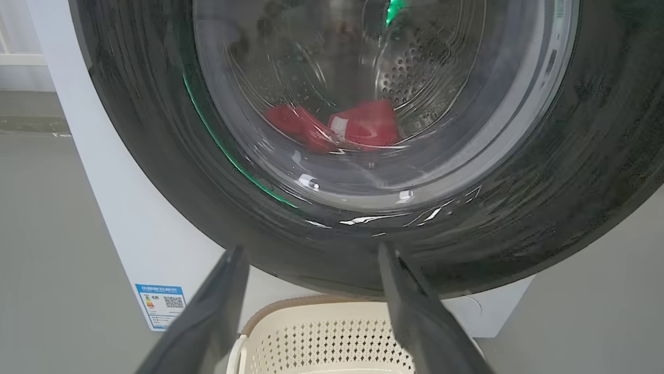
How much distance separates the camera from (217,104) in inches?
12.85

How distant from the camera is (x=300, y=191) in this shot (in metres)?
0.366

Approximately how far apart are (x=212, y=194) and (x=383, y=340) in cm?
34.1

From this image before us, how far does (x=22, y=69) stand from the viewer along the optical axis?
1.018 meters

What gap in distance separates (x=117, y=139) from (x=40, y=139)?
3.272 ft

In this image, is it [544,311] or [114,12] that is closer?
[114,12]

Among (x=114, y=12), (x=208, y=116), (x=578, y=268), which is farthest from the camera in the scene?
(x=578, y=268)

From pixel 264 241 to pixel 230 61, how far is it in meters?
0.183

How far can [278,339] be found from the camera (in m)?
0.467

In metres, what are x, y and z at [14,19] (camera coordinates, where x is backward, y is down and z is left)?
(-0.885, -0.475, 0.896)

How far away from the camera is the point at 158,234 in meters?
0.399

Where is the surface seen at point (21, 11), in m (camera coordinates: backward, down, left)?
(-0.871, -0.490, 0.862)

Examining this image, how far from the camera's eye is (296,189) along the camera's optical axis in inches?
14.44

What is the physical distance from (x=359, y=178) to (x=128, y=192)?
0.257 meters

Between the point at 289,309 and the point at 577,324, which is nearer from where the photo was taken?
the point at 289,309

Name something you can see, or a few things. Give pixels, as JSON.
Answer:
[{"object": "door", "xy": [606, 160]}, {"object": "red clothes", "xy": [367, 122]}]

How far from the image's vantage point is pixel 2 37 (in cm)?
90.3

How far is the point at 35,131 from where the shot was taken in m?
1.013
